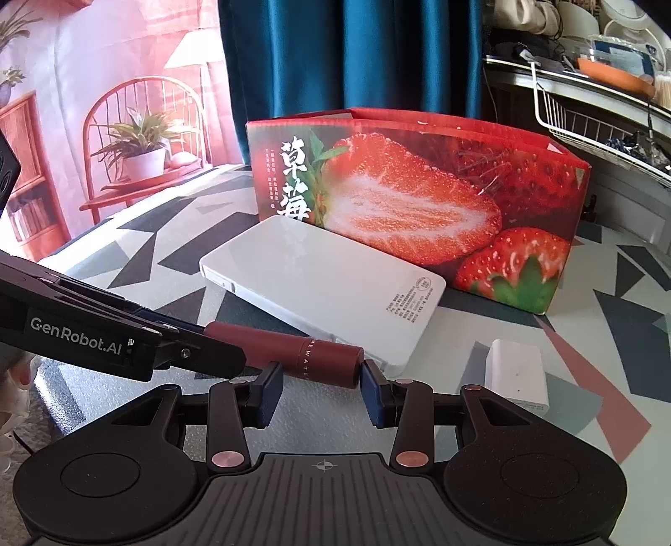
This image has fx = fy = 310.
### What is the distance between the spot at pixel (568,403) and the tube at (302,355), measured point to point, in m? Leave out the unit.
0.175

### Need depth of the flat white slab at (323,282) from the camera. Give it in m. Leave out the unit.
0.234

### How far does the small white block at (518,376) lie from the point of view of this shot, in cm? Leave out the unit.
15.0

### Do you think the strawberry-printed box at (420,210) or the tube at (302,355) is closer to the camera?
tube

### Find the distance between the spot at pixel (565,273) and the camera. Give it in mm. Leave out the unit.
272

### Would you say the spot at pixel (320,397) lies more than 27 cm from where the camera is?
no

